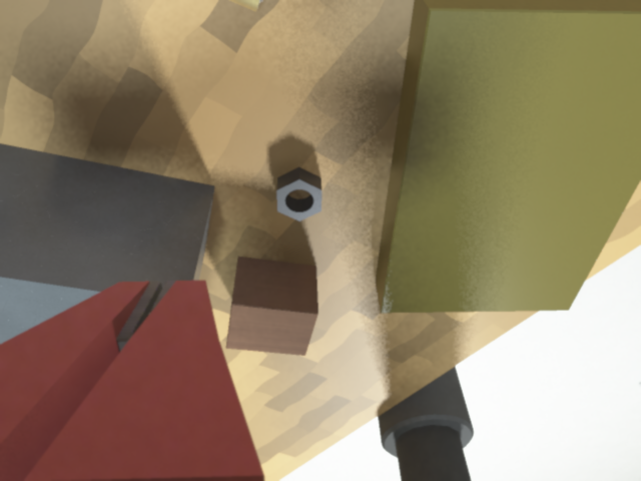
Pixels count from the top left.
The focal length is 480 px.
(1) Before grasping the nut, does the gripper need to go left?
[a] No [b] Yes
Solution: [a]
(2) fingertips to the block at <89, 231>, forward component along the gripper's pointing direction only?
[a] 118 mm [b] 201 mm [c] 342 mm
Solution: [a]
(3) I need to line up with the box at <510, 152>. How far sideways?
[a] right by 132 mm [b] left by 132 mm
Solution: [a]
